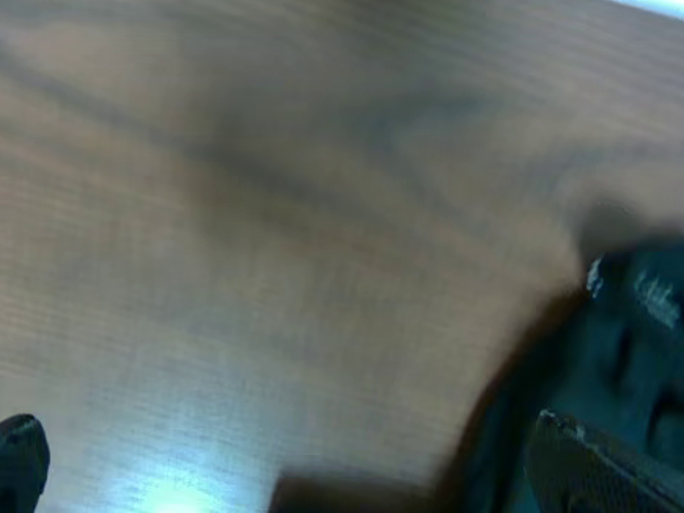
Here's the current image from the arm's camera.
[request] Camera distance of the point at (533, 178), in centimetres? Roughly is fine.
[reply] Estimated at 25 cm.
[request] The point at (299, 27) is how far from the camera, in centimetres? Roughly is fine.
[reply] It's 24 cm away.
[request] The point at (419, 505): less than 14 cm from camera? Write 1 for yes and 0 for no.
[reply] 0
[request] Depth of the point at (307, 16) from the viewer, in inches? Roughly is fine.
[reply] The camera is 10 in from the point at (307, 16).
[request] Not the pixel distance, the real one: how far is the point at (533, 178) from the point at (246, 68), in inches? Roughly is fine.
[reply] They're about 6 in apart.
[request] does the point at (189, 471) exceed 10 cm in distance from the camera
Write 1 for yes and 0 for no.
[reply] 1
